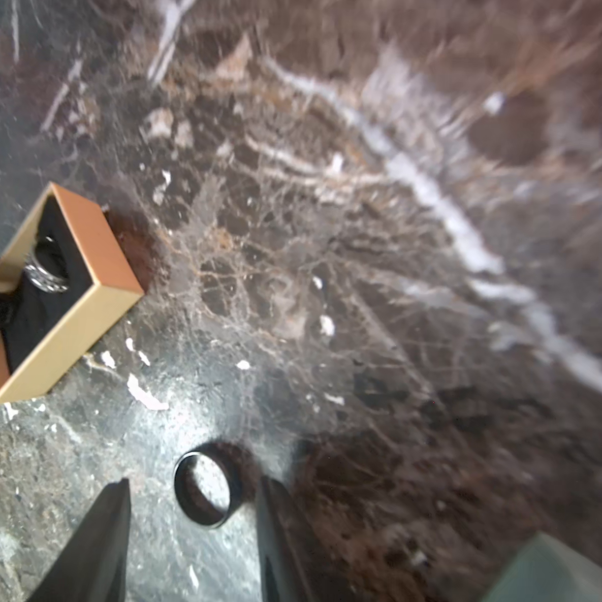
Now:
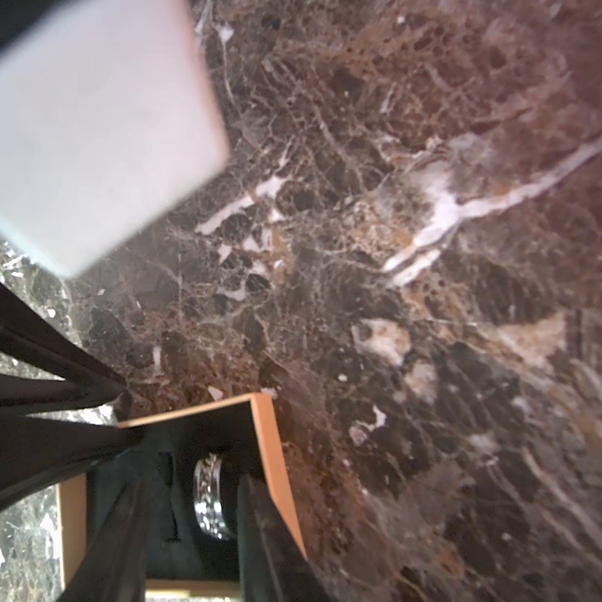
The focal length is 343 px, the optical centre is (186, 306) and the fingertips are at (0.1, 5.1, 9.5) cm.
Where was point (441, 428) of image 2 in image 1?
[200, 158]
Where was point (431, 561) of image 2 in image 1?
[214, 249]
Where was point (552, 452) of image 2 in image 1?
[260, 127]
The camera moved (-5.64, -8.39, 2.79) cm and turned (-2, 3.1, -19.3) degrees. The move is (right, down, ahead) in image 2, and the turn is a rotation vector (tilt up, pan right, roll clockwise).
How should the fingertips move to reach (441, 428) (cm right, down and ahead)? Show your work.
Match in image 1: (200, 158)
Lens distortion: small
Without the rotation = (200, 158) rotated by (2, -3.1, 19.3) degrees = (233, 155)
Disparity in y = 155 - 428 = -273 px
Pixels from centre = 155 - 306 = -151 px
Depth = (focal length * move down - pixels from centre * move ahead) / disparity = (343 * (-8.39) - (-151) * 2.79) / (-273) = (-2877.77 - (-421.29)) / (-273) = -2456.48 / (-273) = 9.0 cm
Right of the camera ~ 6.7 cm
Down from the camera ~ 3.0 cm
Offset = (right, down, depth) - fingertips = (6.7, 3.0, 9.0) - (0.1, 5.1, 9.5) = (6.6, -2.1, -0.5) cm
Between the fingers? no
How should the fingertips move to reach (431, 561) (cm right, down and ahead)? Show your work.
Match in image 1: (214, 249)
Lens distortion: small
Without the rotation = (214, 249) rotated by (2, -3.1, 19.3) degrees = (215, 247)
Disparity in y = 247 - 561 = -314 px
Pixels from centre = 247 - 306 = -59 px
Depth = (focal length * move down - pixels from centre * move ahead) / disparity = (343 * (-8.39) - (-59) * 2.79) / (-314) = (-2877.77 - (-164.61)) / (-314) = -2713.16 / (-314) = 8.6 cm
Right of the camera ~ 6.2 cm
Down from the camera ~ 6.0 cm
Offset = (right, down, depth) - fingertips = (6.2, 6.0, 8.6) - (0.1, 5.1, 9.5) = (6.1, 0.9, -0.9) cm
Between the fingers? no
